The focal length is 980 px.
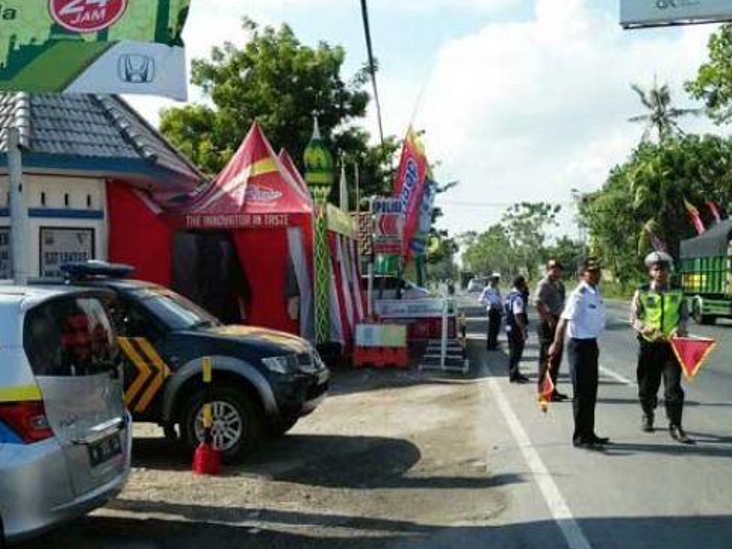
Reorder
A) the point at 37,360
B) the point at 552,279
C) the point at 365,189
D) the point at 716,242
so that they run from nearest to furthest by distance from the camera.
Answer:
the point at 37,360 → the point at 552,279 → the point at 716,242 → the point at 365,189

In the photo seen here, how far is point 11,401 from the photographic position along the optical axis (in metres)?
5.81

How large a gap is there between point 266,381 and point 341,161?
2278 centimetres

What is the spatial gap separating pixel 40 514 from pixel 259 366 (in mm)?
3743

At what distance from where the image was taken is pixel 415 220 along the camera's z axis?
2178 centimetres

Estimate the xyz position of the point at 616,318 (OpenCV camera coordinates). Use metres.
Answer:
(9.21, 1.61, 35.79)

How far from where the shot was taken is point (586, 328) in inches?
372

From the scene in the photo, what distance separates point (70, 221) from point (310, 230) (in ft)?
13.4

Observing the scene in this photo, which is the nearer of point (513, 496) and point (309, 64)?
point (513, 496)

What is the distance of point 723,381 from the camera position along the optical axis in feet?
48.2

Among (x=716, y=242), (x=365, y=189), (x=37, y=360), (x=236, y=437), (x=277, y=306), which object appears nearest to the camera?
(x=37, y=360)

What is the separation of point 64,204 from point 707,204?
45.6 m

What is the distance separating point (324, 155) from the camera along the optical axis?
2121 cm

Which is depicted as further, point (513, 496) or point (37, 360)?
point (513, 496)

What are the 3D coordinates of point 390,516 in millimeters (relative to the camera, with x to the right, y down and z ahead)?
(189, 1834, 7373)

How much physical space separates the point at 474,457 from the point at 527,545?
306 centimetres

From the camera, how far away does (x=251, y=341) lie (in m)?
9.58

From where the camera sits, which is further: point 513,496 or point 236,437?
point 236,437

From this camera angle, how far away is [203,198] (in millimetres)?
17791

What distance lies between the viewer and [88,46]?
853 centimetres

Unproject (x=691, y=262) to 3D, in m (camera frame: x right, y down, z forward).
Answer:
(11.44, -0.42, 34.17)

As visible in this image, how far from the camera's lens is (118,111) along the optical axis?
60.3ft

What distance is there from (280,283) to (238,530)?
10646mm
